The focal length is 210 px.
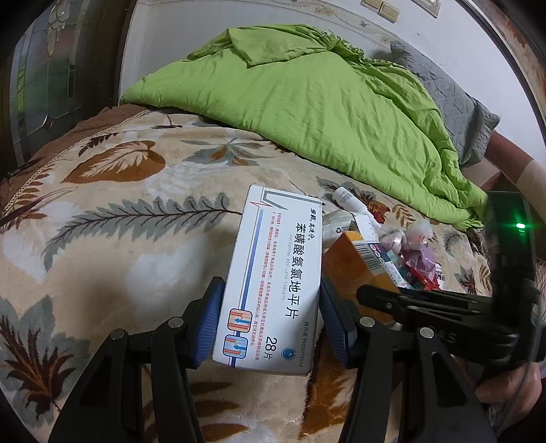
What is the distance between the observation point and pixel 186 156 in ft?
0.99

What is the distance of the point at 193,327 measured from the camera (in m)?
0.07

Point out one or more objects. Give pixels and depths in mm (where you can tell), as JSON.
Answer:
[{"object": "bed", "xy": [113, 211], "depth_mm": 184}, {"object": "rumpled green quilt", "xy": [306, 102], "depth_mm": 440}, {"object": "pale wall", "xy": [177, 34]}, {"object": "grey pillow", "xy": [453, 99]}]

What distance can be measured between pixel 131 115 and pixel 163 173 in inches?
11.79

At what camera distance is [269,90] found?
42.4 centimetres

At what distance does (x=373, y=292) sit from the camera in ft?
0.52

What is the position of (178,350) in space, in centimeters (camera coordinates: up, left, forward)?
(-4.6, 3.5, 6.3)

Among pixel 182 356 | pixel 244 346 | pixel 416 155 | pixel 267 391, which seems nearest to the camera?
pixel 182 356

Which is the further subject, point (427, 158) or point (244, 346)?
point (427, 158)

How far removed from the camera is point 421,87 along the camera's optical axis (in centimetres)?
49.6

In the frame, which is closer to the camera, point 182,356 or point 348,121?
point 182,356

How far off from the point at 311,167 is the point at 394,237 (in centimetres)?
23.3

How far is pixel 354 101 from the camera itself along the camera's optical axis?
485 millimetres

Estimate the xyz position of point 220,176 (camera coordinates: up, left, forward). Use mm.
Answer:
(69, 70, 275)

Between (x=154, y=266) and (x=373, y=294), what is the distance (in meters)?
0.19

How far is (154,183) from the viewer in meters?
0.24

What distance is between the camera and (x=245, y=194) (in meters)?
0.26

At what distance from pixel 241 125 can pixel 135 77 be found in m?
0.82
